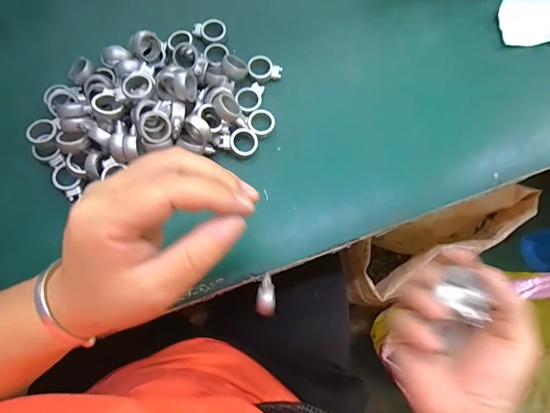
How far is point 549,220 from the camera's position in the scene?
37.86 inches

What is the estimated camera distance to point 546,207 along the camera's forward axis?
3.148 feet

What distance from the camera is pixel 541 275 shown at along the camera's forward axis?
44.0 centimetres

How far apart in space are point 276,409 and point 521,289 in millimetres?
358

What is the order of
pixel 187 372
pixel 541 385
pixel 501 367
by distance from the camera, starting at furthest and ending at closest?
pixel 541 385
pixel 187 372
pixel 501 367

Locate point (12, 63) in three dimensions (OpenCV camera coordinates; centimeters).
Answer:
(-29.5, -16.0, 37.9)

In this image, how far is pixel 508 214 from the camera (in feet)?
2.03

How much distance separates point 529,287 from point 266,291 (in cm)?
37.2

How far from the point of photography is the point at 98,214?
149mm

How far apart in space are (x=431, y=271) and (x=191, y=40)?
300 millimetres

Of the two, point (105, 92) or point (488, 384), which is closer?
point (488, 384)

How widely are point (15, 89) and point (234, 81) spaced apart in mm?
271

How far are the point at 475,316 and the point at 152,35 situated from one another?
356 millimetres

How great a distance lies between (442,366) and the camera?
9.23 inches

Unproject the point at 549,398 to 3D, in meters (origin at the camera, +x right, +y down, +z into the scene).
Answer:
(0.431, 0.301, 0.530)

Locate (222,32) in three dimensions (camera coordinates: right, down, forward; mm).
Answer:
(-53, -176, 342)

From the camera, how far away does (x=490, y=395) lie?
214 millimetres

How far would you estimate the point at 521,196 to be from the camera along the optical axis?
1.969 ft

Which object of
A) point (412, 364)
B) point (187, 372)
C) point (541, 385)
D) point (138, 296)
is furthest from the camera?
point (541, 385)

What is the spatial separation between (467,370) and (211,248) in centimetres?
19.1

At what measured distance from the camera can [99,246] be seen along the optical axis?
0.15 meters

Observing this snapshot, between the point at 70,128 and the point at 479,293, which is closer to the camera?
the point at 479,293

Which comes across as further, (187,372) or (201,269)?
(187,372)
